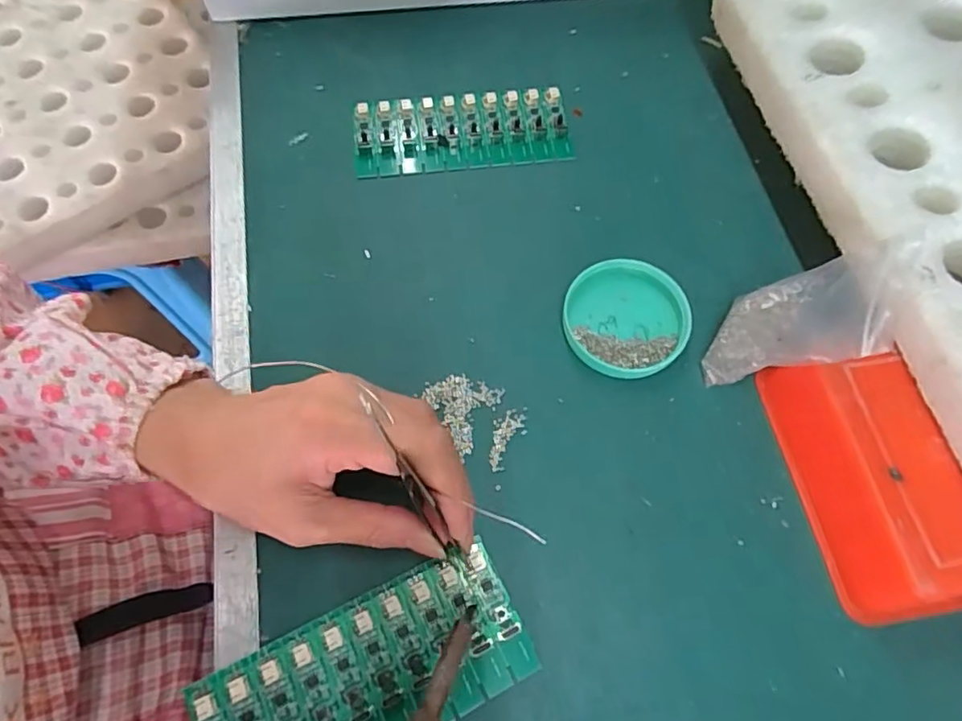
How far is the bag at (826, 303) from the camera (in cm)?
27.8
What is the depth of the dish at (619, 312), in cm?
31.8
